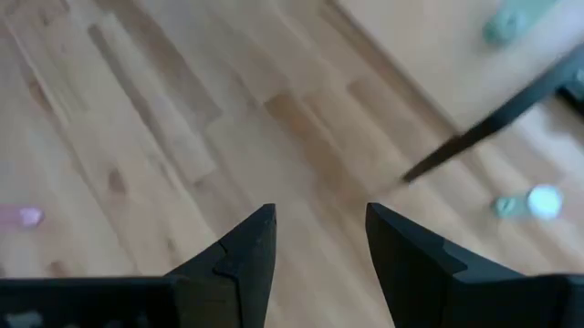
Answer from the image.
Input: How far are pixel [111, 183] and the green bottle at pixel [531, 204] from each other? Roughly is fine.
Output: 48 centimeters
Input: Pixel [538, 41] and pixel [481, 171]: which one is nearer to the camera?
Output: Pixel [538, 41]
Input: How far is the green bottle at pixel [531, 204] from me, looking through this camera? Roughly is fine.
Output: 32 centimeters
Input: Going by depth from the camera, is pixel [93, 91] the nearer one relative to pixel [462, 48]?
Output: No
